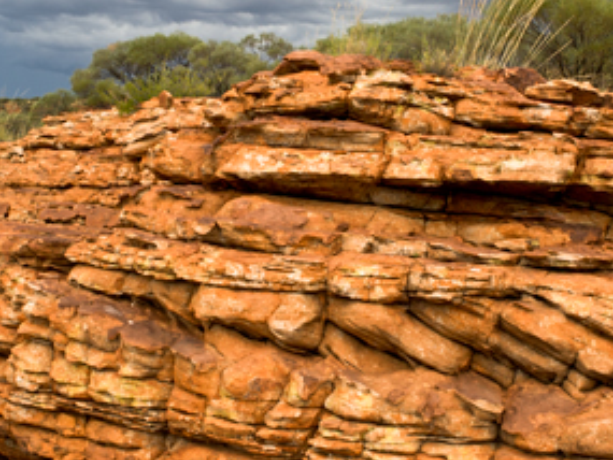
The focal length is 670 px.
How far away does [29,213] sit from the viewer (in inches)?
311

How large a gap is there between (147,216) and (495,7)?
574cm

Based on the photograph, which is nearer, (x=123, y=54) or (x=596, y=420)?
(x=596, y=420)

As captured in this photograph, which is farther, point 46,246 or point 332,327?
point 46,246

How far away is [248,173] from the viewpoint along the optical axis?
18.4ft

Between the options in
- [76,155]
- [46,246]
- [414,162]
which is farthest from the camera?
[76,155]

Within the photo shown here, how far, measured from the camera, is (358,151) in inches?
218

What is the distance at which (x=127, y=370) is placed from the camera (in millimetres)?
5237

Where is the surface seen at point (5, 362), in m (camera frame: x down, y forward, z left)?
(1.16, 5.98, 2.67)

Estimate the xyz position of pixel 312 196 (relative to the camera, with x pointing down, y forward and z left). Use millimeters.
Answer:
(-304, 5847, -52)

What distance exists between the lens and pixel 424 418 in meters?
4.58

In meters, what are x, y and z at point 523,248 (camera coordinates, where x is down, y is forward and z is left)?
(0.13, 5.29, -1.70)

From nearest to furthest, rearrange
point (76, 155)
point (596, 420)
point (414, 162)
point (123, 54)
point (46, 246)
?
point (596, 420)
point (414, 162)
point (46, 246)
point (76, 155)
point (123, 54)

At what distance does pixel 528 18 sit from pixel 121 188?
5.63 metres

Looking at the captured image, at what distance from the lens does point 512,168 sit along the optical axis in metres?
5.20

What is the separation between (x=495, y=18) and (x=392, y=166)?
4975mm

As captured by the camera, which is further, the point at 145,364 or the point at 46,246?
the point at 46,246

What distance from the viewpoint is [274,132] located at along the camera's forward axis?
5.71 meters

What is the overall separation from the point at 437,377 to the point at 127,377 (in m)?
2.35

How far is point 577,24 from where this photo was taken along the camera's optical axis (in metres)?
11.7

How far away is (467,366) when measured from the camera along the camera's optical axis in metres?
5.02

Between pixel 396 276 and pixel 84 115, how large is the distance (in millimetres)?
6634

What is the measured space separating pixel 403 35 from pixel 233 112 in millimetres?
10878
